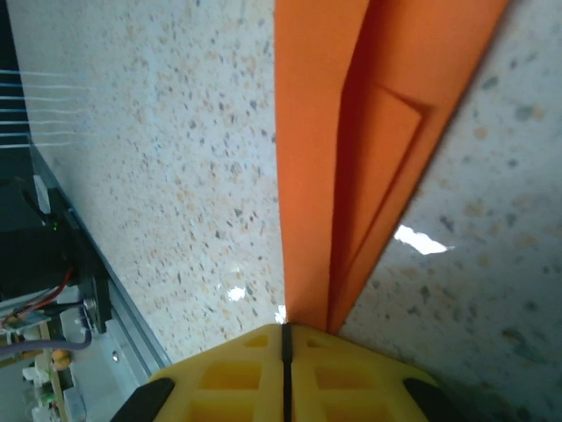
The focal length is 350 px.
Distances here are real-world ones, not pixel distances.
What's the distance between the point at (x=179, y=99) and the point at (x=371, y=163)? Approx. 8.8 cm
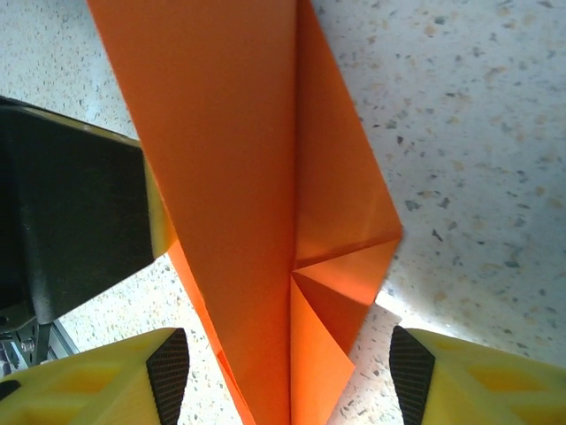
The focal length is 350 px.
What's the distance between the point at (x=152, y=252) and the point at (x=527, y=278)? Approx. 10.9 cm
